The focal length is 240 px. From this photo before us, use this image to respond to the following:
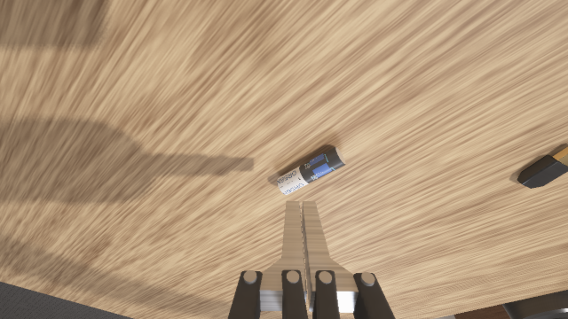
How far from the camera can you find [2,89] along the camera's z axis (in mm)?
142

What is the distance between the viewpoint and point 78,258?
270mm

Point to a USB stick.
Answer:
(545,170)

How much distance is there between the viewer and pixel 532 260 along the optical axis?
0.26 metres

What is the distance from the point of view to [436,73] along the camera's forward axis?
13.2 centimetres

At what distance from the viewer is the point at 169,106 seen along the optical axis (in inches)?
5.81

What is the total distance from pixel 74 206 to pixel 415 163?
28.8cm

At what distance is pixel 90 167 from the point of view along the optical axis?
0.595 feet

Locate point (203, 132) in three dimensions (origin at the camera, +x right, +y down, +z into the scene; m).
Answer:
(-0.054, -0.018, 0.159)

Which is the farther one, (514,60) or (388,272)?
(388,272)

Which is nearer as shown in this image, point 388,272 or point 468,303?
point 388,272

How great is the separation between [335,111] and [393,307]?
0.35 metres

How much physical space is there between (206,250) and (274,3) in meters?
0.24

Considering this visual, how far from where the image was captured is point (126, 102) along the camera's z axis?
0.480 ft

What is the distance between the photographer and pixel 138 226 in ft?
0.75

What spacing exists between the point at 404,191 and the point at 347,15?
14.1cm

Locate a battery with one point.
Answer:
(311, 171)

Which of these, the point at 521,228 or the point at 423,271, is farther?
the point at 423,271

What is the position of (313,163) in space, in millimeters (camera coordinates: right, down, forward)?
(20, 3, 163)
